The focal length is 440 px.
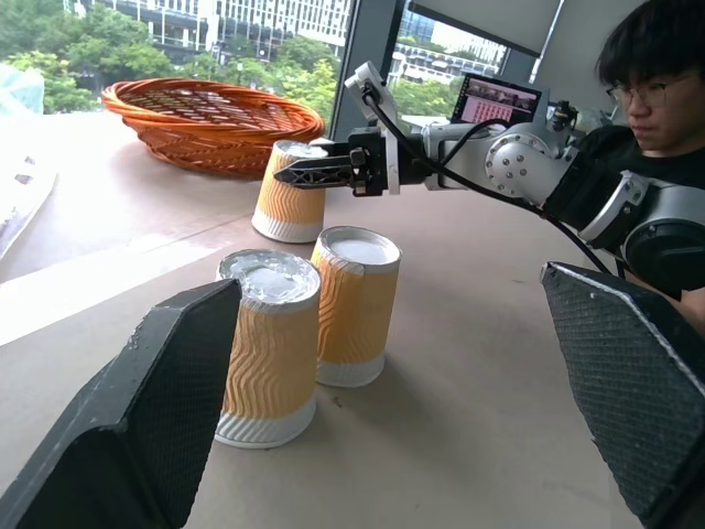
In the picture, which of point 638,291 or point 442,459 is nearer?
point 638,291

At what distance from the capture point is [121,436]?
5.6 centimetres

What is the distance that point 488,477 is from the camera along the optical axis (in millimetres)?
239

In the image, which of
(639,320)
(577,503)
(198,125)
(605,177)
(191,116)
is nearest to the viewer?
(639,320)

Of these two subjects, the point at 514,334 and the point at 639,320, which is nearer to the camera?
the point at 639,320

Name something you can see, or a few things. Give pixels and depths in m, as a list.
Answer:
- person [649,109]: 0.776 m

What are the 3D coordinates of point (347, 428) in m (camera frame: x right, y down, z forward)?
(-0.003, 0.094, 0.251)

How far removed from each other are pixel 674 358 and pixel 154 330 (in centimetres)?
7.9

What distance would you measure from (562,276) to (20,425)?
0.788ft

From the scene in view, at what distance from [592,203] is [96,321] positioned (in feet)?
1.192

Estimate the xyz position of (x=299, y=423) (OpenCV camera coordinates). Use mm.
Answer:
(-29, 86, 236)

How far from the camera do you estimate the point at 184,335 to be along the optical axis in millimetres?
71

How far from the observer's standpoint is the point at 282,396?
0.222 metres

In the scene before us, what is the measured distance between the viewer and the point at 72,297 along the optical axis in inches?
11.33

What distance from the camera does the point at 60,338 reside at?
0.254 m

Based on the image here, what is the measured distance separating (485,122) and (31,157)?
1.325ft

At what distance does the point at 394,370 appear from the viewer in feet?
0.992

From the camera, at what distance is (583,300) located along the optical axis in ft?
0.275
